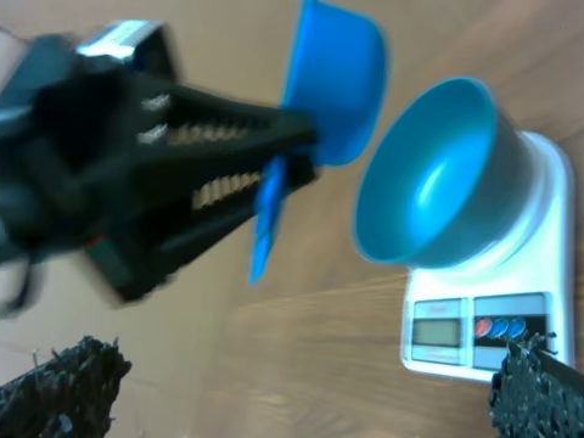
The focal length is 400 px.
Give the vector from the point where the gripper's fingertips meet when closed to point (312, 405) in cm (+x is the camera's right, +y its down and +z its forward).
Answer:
(2.1, 20.5, 41.0)

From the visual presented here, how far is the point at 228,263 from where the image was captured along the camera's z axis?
42.73 inches

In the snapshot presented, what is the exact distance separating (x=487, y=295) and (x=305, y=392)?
1.028 feet

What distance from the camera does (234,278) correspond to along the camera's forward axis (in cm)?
108.4

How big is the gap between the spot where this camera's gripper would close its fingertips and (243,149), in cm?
8.7

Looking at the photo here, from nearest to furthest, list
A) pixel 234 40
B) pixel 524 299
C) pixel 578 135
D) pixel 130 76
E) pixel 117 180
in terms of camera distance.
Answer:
pixel 117 180, pixel 130 76, pixel 524 299, pixel 578 135, pixel 234 40

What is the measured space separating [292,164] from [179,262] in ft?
0.21

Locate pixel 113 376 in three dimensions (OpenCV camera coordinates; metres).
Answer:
(-0.042, 0.037, 0.095)

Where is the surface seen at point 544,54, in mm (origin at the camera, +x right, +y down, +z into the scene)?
(257, -168, 385)

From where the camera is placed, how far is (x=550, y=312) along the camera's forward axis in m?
0.26

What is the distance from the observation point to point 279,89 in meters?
0.79

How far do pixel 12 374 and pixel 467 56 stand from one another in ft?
3.12

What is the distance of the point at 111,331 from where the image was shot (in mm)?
865

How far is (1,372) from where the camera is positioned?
763 millimetres

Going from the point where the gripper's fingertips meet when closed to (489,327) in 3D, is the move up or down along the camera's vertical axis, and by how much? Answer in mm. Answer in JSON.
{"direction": "down", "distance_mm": 49}

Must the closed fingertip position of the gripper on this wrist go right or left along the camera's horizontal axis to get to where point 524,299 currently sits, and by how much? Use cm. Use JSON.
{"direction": "right", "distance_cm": 16.3}

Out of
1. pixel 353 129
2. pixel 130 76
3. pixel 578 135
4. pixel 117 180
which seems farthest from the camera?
pixel 578 135

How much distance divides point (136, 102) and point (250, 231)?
0.98m

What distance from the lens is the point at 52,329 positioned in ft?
2.67

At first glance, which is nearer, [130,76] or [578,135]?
[130,76]

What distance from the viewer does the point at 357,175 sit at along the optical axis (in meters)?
0.67

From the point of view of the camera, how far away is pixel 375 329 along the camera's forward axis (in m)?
0.45

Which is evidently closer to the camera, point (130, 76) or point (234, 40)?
point (130, 76)

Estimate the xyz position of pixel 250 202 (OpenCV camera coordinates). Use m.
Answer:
(-0.018, -0.007, 0.171)

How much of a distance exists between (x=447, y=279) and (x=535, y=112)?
18.4cm

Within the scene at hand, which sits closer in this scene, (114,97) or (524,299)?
(114,97)
